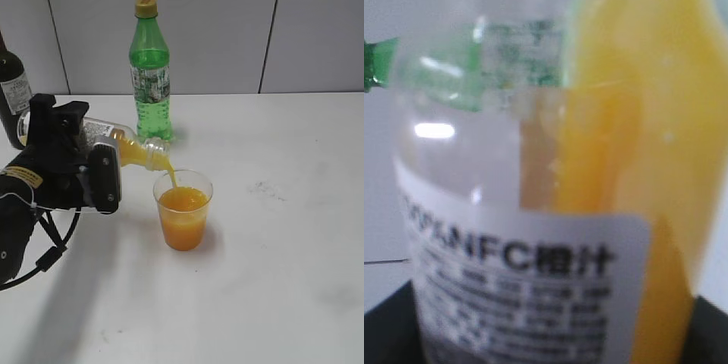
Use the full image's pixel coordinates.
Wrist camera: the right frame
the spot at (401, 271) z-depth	386 millimeters.
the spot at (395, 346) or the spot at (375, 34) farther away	The spot at (375, 34).
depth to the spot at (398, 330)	73 millimeters.
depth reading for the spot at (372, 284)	382 millimeters.
